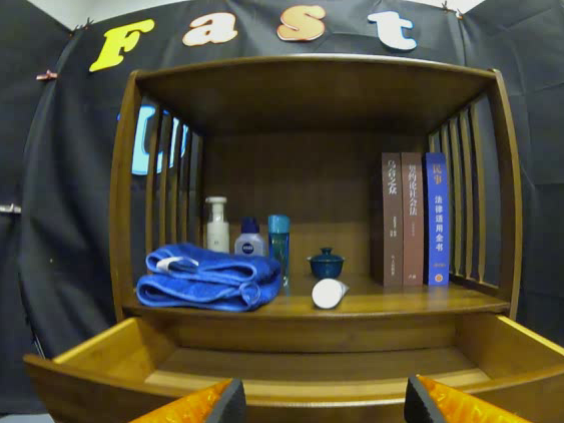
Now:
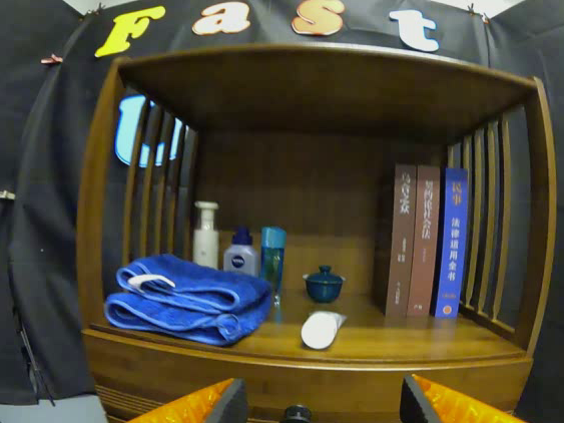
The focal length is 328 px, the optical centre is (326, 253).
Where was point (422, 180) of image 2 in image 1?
[405, 165]
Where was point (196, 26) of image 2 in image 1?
[186, 38]
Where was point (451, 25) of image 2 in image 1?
[427, 23]
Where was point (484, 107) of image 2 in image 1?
[455, 98]
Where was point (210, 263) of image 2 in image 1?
[224, 250]
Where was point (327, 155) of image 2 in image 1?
[319, 151]
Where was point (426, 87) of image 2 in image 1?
[403, 85]
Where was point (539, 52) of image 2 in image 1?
[511, 43]
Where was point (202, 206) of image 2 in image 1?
[213, 201]
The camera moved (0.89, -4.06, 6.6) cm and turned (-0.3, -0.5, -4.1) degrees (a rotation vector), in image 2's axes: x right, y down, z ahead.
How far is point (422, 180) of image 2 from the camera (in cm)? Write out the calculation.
Same point in image 1: (405, 165)
Lens distortion: too large to triangulate
Depth ≈ 48.8 cm
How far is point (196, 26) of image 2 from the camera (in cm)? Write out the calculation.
Same point in image 1: (186, 38)
Lens distortion: too large to triangulate
Depth ≈ 91.4 cm
